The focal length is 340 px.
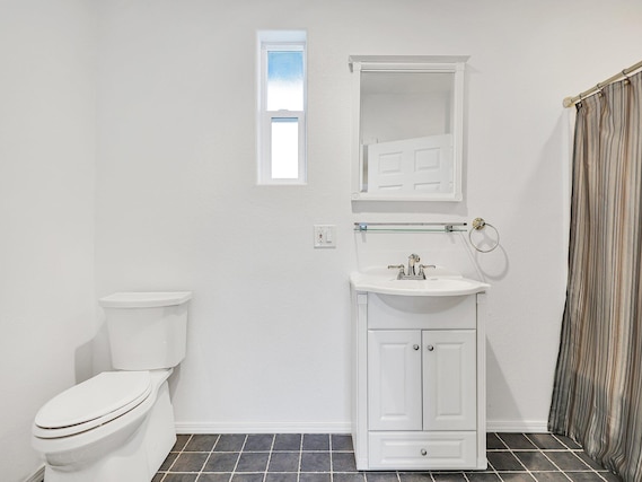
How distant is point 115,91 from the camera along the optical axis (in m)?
1.80

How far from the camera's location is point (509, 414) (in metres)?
1.81

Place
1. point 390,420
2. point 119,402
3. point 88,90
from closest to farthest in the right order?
point 119,402 → point 390,420 → point 88,90

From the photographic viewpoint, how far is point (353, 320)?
1.68 meters

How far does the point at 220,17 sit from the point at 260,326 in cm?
162

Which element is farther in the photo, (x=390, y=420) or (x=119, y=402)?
(x=390, y=420)

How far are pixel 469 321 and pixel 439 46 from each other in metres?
1.39

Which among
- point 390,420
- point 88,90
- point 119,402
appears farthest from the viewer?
point 88,90

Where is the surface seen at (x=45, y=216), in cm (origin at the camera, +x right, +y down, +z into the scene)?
(-120, -11, 151)

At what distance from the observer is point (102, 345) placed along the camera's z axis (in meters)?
1.82

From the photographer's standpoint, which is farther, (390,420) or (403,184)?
(403,184)

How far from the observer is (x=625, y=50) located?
5.84ft

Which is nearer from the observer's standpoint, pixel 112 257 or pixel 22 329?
pixel 22 329

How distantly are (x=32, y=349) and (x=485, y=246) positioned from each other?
7.01 feet

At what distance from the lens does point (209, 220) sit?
1806mm

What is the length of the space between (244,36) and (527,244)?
184cm

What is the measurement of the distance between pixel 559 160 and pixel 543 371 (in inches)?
43.7

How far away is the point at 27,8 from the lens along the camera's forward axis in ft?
4.60

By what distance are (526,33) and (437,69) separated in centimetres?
52

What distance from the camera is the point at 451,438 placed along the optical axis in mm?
1468

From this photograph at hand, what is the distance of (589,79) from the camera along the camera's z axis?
178cm

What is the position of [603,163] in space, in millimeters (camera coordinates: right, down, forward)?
(1292, -357, 1571)

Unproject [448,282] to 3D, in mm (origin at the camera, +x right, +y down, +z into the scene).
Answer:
(616, 201, 1659)
